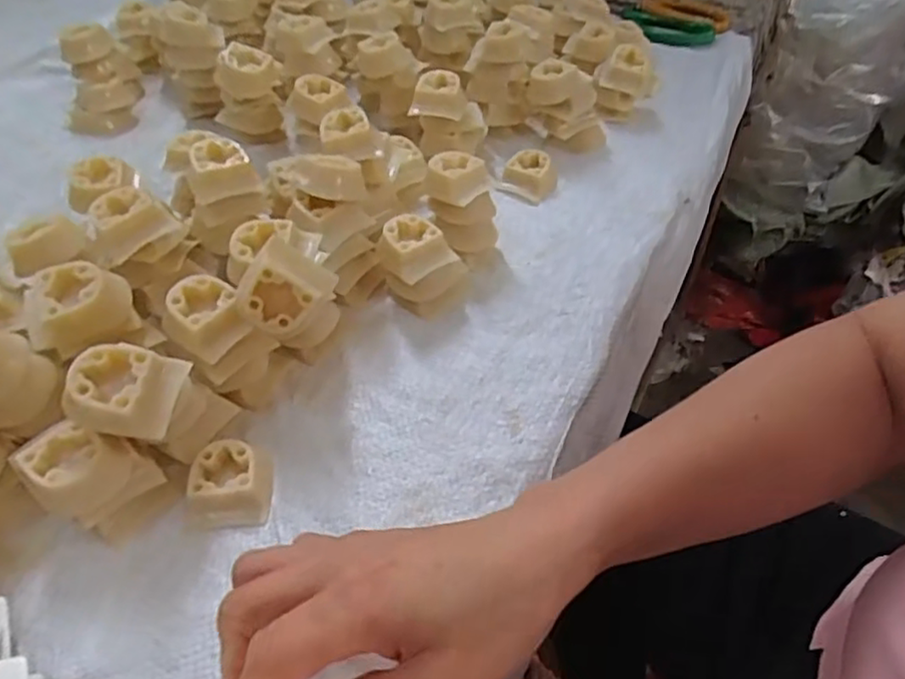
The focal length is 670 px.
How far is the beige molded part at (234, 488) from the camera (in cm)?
32.8
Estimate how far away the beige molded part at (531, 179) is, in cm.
50.0
